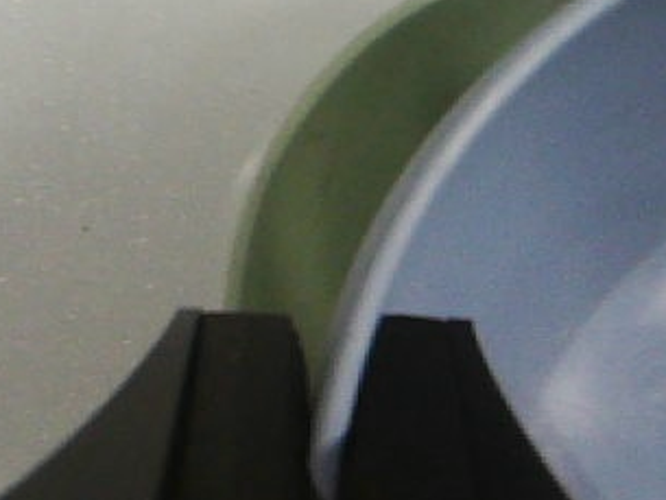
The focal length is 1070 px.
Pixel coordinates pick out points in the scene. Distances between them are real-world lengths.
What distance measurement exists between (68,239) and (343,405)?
0.488ft

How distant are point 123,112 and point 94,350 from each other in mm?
53

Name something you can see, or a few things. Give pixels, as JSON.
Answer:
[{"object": "green bowl", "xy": [370, 158]}]

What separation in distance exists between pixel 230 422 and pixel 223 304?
0.140 meters

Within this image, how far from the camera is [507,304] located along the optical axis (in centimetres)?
15.4

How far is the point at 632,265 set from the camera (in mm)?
160

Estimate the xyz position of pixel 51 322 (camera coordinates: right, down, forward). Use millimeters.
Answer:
(-62, 16, 237)

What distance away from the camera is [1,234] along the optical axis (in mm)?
235

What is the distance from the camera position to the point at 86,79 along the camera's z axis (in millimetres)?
238

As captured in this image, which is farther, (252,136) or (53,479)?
(252,136)

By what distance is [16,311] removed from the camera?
23.6 cm

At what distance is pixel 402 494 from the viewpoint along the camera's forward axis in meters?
0.088

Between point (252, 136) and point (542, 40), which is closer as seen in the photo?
point (542, 40)

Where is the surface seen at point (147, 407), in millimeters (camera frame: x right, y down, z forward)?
(-16, 14, 95)

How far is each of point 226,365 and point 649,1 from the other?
2.64 inches

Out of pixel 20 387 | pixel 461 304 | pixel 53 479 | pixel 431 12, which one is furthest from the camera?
pixel 20 387

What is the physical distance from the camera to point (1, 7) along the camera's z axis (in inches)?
9.27

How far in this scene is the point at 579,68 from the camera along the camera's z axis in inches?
5.22
